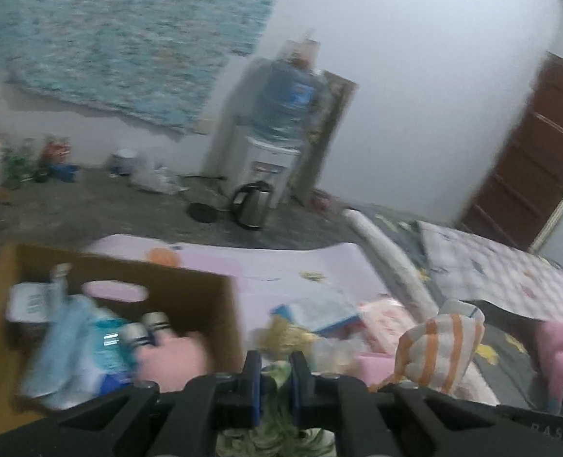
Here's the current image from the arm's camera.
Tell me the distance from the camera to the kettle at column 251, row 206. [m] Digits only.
1.71
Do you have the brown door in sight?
Yes
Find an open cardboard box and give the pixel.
column 224, row 305
